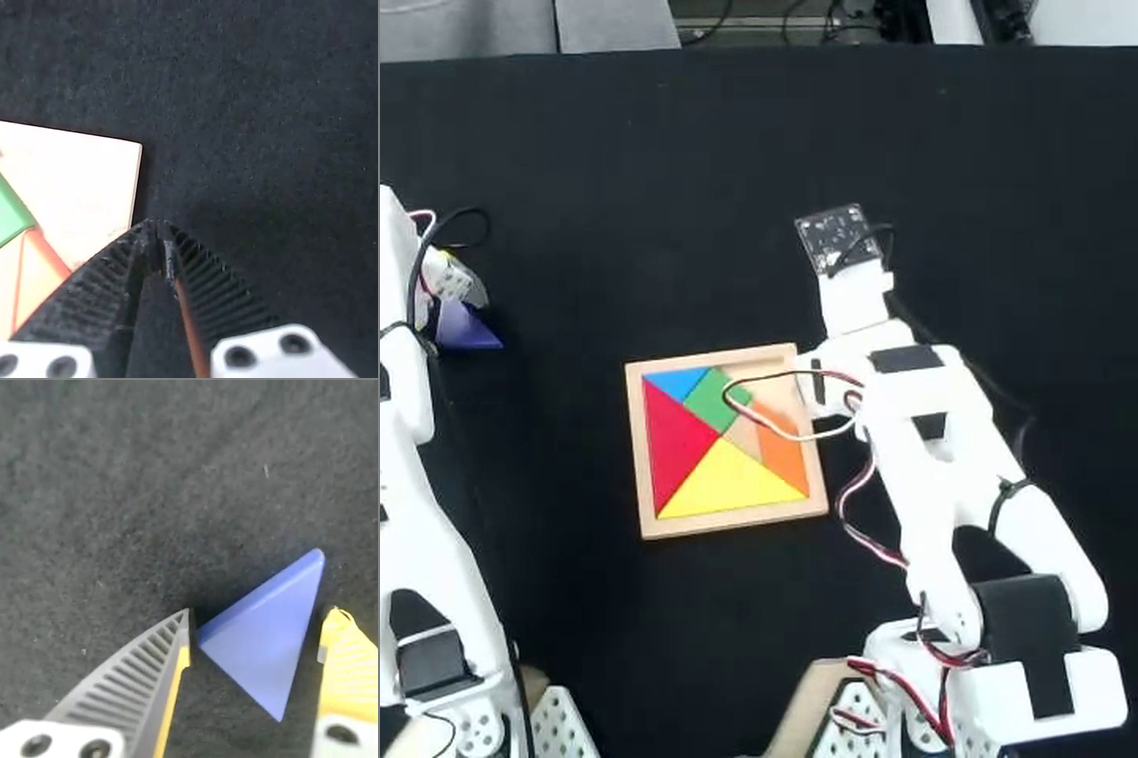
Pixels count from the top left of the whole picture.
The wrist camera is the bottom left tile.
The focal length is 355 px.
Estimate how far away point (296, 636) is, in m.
0.111
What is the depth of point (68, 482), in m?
0.101
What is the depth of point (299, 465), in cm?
9.9
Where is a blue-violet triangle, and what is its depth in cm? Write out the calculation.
Location: (263, 644)
Opposite edges: (220, 613), (304, 637)
Apparent span = √((304 − 220)² + (637 − 613)²) = 87 px
True span ≈ 2.8 cm
Depth = focal length × true span ÷ apparent span = 355 × 2.8 ÷ 87 = 11.4 cm
